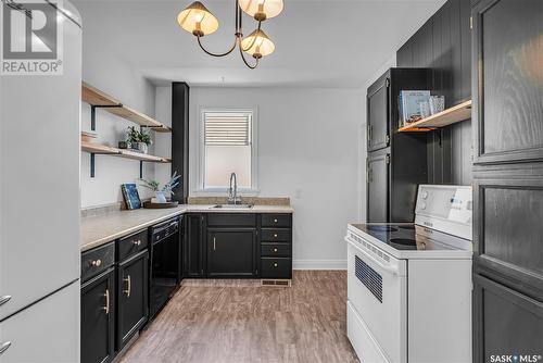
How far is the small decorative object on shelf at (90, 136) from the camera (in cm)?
242.5
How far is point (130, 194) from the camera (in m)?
3.49
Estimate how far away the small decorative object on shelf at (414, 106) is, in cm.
225.4
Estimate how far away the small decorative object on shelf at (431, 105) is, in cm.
210.7
